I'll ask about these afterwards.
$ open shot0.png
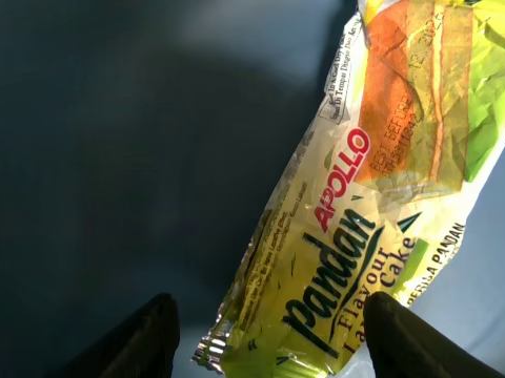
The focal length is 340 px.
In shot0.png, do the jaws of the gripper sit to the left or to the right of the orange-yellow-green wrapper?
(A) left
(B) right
A
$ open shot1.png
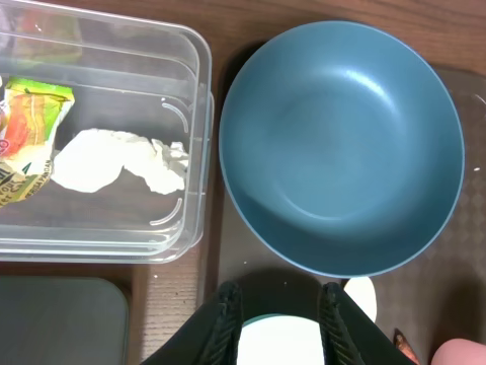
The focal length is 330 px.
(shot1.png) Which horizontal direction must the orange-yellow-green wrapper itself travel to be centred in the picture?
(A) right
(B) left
A
